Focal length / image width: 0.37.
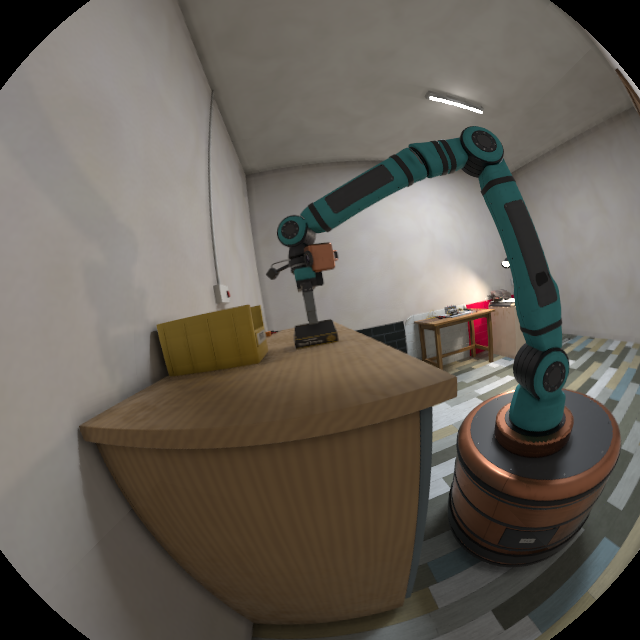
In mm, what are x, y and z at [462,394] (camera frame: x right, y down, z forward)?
(1146, 599, 1608)

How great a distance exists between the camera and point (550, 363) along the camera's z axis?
365 mm

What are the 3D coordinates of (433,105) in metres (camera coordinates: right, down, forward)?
(0.943, -1.782, 1.232)

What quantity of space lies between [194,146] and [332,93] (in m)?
1.143

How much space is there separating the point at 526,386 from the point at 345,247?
79.62 inches

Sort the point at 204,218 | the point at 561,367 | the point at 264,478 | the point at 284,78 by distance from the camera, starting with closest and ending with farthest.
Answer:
the point at 264,478
the point at 561,367
the point at 204,218
the point at 284,78

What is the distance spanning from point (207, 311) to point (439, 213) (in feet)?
8.515

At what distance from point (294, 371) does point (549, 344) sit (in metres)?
0.591

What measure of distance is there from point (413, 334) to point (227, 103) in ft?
8.585

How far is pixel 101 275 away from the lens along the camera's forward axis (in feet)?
0.973

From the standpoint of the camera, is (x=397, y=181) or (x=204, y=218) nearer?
(x=397, y=181)

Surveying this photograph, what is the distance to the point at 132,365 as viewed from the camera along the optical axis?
361mm

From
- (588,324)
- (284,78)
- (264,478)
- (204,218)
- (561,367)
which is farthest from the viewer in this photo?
(588,324)

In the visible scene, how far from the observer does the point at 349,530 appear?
0.243 m

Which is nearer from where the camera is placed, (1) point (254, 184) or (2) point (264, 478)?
(2) point (264, 478)

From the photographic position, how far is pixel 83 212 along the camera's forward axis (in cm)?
23.4

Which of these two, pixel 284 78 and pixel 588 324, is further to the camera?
pixel 588 324

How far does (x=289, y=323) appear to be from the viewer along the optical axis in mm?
2226

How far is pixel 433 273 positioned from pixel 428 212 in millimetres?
704

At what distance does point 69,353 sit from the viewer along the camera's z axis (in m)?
0.205

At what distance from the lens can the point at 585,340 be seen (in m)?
1.524

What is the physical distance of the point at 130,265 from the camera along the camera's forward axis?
39.0 cm

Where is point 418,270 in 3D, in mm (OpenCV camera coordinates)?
(1029, -517, 2299)
